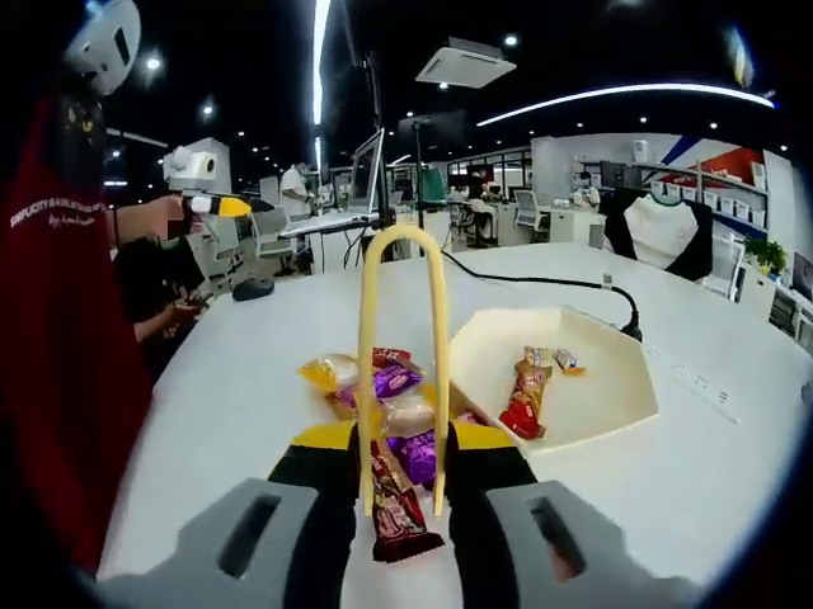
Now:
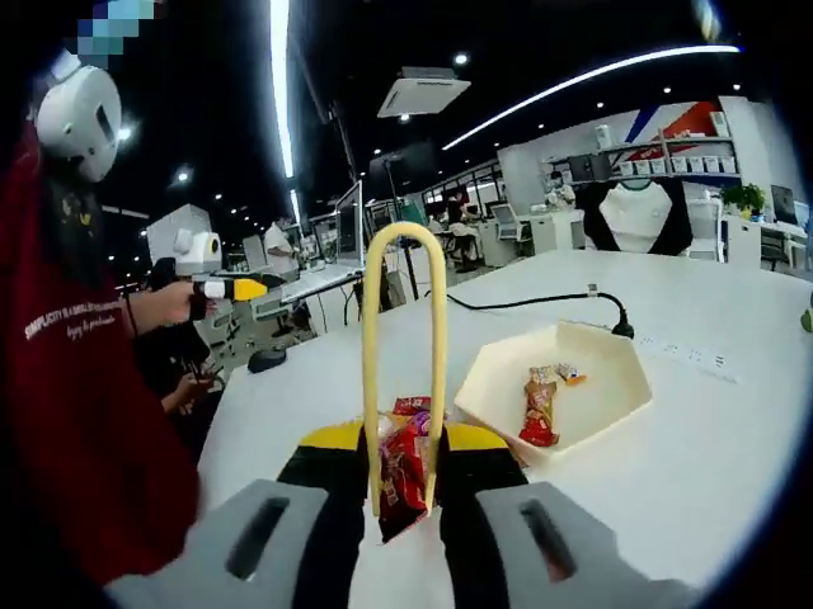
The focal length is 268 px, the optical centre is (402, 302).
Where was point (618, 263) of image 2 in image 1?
[634, 269]
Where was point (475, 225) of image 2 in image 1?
[495, 204]
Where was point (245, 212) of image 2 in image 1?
[266, 152]
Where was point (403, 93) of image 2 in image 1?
[445, 61]
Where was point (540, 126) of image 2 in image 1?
[579, 124]
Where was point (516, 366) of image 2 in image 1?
[510, 340]
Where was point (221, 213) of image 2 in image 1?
[243, 151]
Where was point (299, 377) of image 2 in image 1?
[284, 312]
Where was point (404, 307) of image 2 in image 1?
[407, 262]
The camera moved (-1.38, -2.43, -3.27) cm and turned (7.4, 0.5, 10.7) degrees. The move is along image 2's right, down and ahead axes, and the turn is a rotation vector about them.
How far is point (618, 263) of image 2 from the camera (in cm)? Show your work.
In image 1: (634, 269)
Lens distortion: too large to triangulate
Depth ≈ 57.7 cm
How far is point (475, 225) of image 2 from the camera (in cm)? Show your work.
In image 1: (495, 204)
Lens distortion: too large to triangulate
Depth ≈ 414.4 cm
